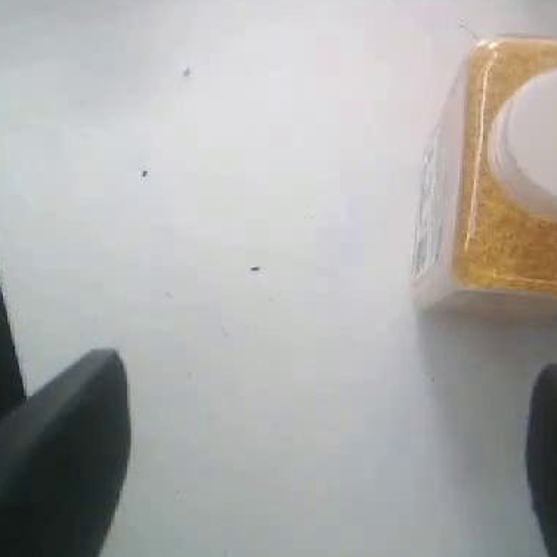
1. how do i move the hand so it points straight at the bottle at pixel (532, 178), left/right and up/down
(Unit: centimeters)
right by 5.7 and up by 1.4
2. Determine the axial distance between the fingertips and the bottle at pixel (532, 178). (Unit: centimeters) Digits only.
9.8
